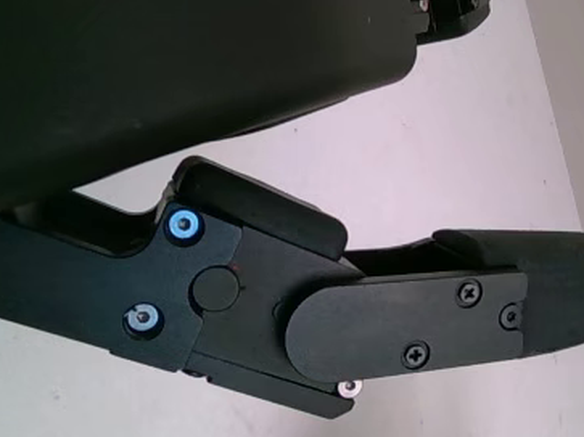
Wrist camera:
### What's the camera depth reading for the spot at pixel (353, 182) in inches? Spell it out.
Twelve inches

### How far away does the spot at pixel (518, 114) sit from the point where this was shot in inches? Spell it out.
Nineteen inches

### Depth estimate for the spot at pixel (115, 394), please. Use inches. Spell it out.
Eight inches

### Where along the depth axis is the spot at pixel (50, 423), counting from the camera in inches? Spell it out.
Seven inches

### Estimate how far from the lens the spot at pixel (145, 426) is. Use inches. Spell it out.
Eight inches

